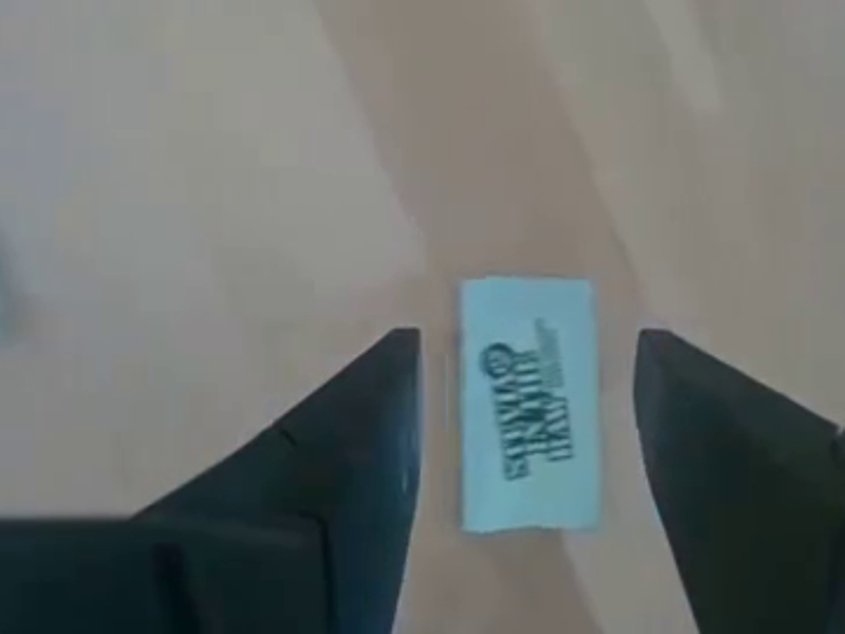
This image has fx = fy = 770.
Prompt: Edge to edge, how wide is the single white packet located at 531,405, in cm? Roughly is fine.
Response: 4 cm

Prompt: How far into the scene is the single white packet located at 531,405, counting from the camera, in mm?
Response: 191 mm

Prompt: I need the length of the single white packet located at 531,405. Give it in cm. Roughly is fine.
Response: 6 cm

